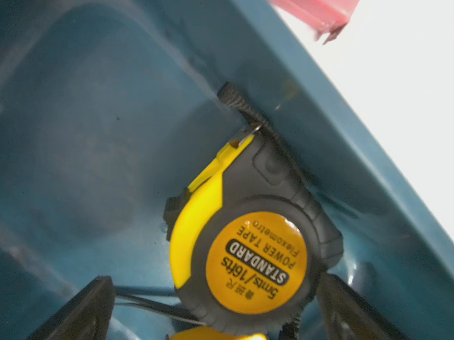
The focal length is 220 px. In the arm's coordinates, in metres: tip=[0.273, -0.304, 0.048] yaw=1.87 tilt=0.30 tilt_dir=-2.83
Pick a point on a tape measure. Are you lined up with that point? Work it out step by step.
Tape measure: pixel (255, 239)
Going straight down, the gripper lands at: (199, 277)
Offset right in the picture ≈ 0.020 m
Offset up in the picture ≈ 0.021 m
Picture right, in the arm's axes = (cos(yaw), sin(yaw)) = (cos(1.87), sin(1.87)) = (-0.295, 0.956)
Picture up, in the arm's axes = (-sin(yaw), cos(yaw)) = (-0.956, -0.295)
Move = offset right × picture right + offset up × picture up = 0.020 × (-0.295, 0.956) + 0.021 × (-0.956, -0.295) = (-0.026, 0.013) m
Goal = tip + move = (0.273, -0.304) + (-0.026, 0.013) = (0.247, -0.291) m
Distance to move = √((-0.026)² + 0.013²) = 0.029 m
Lined up (within 0.02 m)? 0.029 ≥ 0.02, so no
